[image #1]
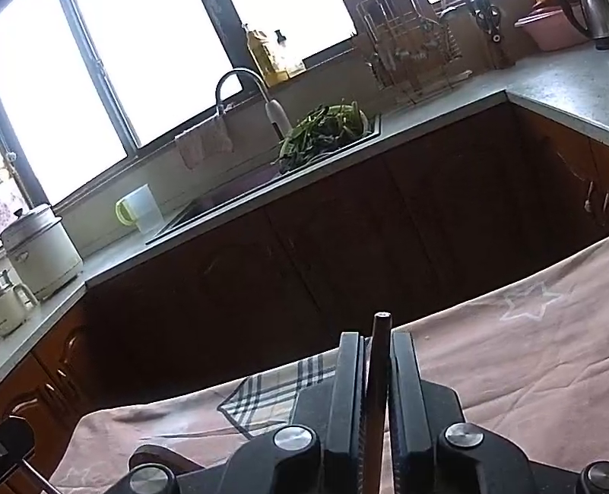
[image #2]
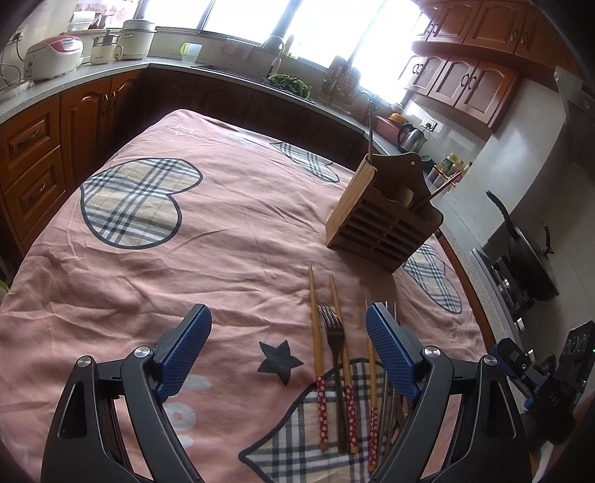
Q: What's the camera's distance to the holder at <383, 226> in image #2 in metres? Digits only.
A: 0.32
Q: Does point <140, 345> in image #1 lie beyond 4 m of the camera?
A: No.
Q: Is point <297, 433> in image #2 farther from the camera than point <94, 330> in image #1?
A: No.
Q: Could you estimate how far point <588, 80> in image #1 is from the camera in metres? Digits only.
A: 0.78
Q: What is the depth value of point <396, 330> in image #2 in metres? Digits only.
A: 0.09
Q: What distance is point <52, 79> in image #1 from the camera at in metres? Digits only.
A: 2.01
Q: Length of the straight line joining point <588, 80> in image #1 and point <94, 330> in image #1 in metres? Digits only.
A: 1.57
